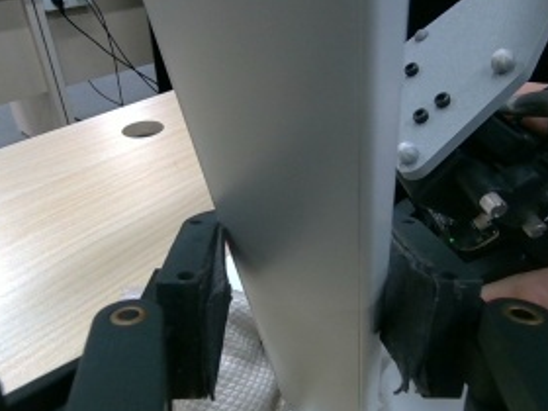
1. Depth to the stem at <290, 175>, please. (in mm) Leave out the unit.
70
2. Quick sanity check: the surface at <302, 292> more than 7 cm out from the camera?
Yep
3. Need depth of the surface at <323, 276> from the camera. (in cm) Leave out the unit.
8.2
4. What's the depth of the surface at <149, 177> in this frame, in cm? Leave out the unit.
41.1
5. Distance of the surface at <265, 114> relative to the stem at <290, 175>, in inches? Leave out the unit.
0.4
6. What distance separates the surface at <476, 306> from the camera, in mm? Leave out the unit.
72
